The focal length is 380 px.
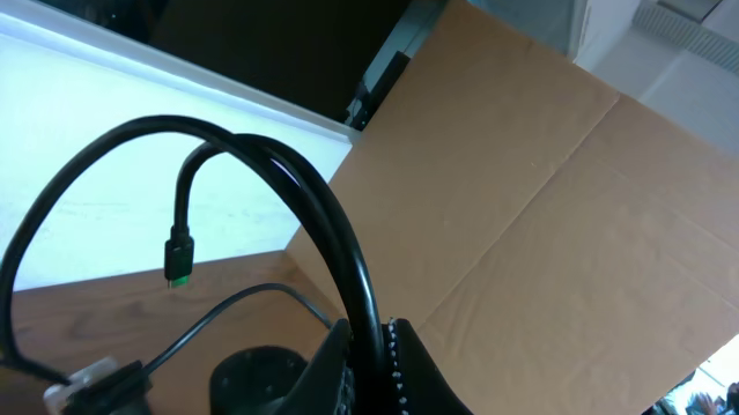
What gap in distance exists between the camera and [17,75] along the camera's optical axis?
37.5 centimetres

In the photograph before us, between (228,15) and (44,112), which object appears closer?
(44,112)

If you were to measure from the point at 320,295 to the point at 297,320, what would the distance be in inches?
5.79

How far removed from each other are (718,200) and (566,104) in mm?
305

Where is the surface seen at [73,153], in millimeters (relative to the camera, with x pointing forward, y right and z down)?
(462, -366, -67)

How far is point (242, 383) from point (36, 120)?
0.401 m

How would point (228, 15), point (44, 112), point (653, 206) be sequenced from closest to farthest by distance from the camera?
point (44, 112) < point (228, 15) < point (653, 206)

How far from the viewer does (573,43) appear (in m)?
2.019

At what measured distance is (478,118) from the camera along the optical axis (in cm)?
81.0

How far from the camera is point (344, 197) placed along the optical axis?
966 millimetres

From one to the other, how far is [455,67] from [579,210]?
401 mm

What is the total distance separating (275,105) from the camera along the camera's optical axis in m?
0.692

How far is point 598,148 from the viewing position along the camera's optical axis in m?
0.715

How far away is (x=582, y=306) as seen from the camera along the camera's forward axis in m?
0.733

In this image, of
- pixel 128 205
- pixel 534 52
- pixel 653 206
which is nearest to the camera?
pixel 128 205

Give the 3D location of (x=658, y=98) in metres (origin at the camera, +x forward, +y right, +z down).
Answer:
(2.927, 2.292, -0.862)

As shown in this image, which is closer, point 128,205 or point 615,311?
point 128,205

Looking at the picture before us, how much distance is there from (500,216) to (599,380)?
1.215ft

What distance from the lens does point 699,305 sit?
25.81 inches

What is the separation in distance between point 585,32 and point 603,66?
55.39 inches

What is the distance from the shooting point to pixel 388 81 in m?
0.912

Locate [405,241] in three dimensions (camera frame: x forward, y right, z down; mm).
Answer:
(889, 85, 79)

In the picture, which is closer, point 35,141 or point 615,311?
point 35,141
